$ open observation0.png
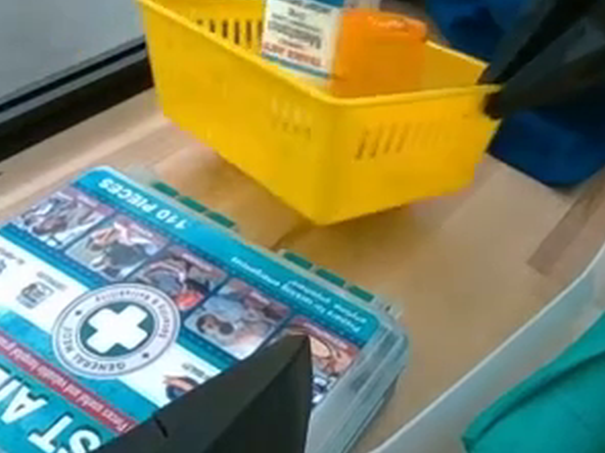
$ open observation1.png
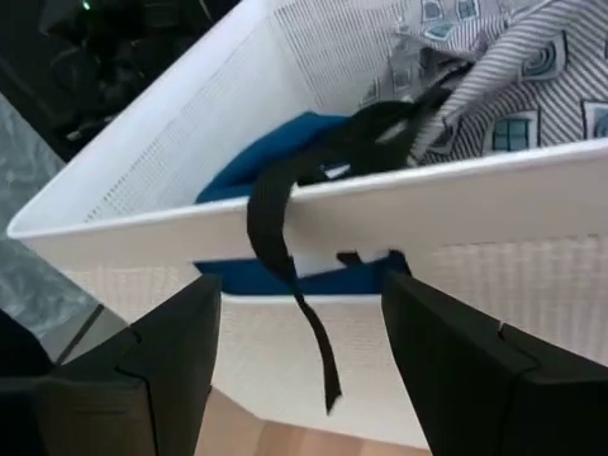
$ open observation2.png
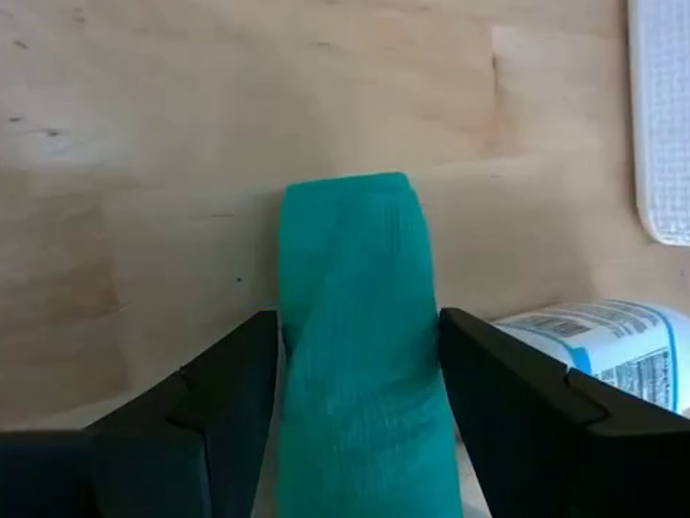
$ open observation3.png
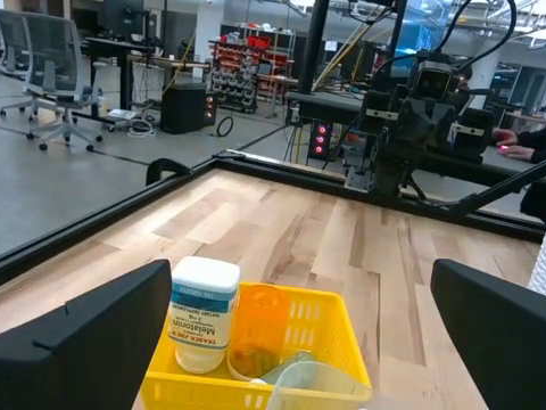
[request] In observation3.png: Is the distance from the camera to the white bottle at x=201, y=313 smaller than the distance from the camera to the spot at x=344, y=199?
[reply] yes
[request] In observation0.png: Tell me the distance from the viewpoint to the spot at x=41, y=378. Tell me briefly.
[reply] Roughly 0.196 m from the viewpoint.
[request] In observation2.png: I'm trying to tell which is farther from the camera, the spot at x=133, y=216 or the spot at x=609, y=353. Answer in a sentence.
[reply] It's the spot at x=609, y=353.
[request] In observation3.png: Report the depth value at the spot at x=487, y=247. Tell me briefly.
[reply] Approximately 0.620 m.
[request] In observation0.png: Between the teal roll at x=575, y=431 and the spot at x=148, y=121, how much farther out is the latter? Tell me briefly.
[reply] 0.174 m farther.
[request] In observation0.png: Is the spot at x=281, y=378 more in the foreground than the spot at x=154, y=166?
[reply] yes
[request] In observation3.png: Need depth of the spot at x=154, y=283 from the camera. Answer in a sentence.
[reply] I'd estimate 0.092 m.
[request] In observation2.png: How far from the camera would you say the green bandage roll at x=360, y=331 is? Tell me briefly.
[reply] Roughly 0.101 m from the viewpoint.
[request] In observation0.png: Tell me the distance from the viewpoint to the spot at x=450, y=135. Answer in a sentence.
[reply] It's 0.264 m away.
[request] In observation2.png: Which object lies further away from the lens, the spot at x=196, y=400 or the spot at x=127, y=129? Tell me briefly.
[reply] The spot at x=127, y=129, I'd say.
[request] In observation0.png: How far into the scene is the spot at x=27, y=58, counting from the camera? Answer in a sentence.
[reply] It's 1.919 m away.
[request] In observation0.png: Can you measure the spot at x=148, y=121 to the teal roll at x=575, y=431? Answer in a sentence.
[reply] That's roughly 0.264 m.
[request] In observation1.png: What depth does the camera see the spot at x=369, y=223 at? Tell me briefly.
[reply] 0.107 m, roughly.
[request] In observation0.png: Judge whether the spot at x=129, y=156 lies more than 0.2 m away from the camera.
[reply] yes
